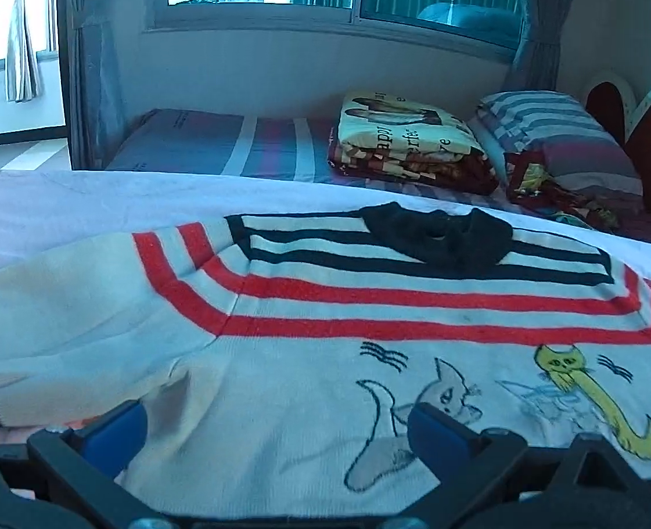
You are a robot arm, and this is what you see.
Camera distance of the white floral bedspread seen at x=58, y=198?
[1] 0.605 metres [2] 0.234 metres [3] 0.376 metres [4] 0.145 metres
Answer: [3] 0.376 metres
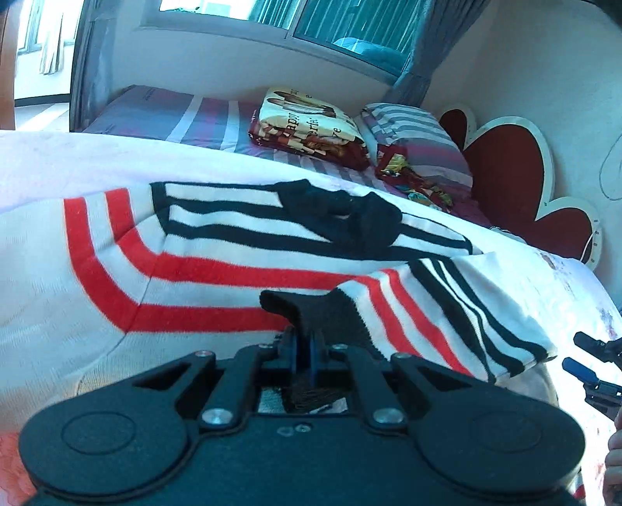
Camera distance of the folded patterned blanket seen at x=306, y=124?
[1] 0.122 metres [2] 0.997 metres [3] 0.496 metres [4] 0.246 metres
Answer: [2] 0.997 metres
